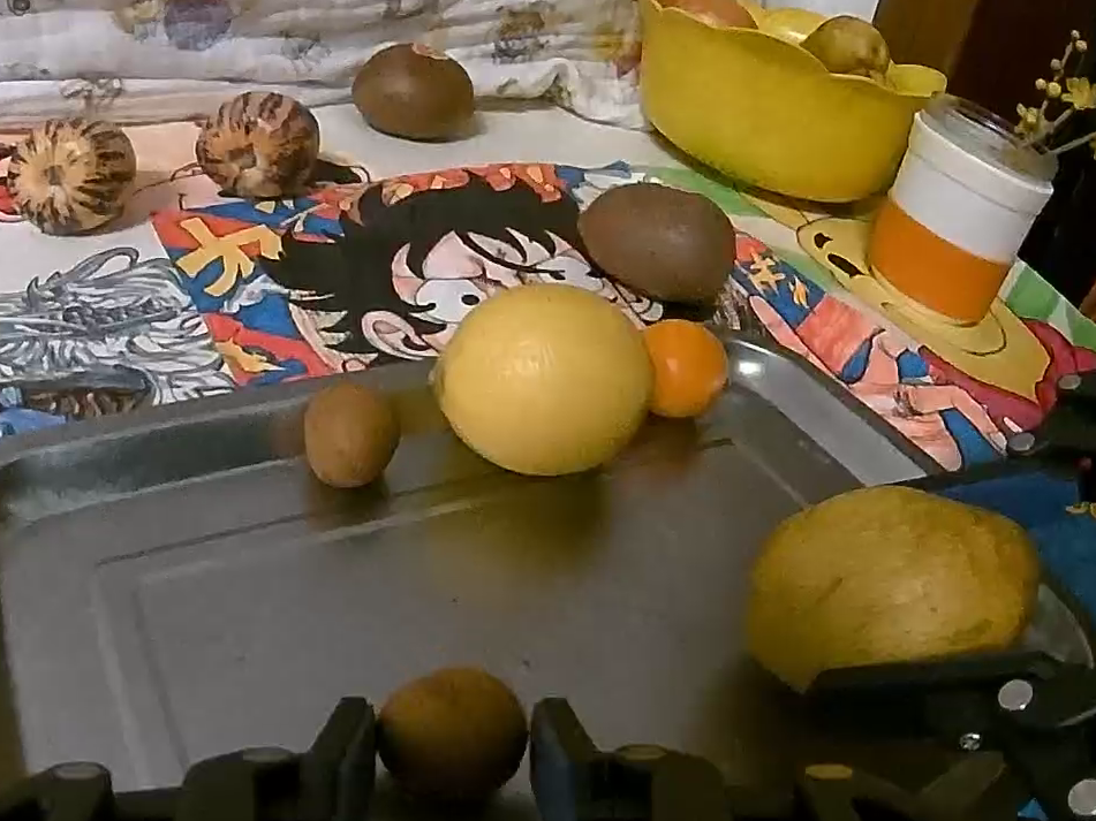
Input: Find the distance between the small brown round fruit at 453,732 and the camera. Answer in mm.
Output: About 148 mm.
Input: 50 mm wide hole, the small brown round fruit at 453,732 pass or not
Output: Yes.
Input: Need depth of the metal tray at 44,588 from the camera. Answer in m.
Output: About 0.189 m.
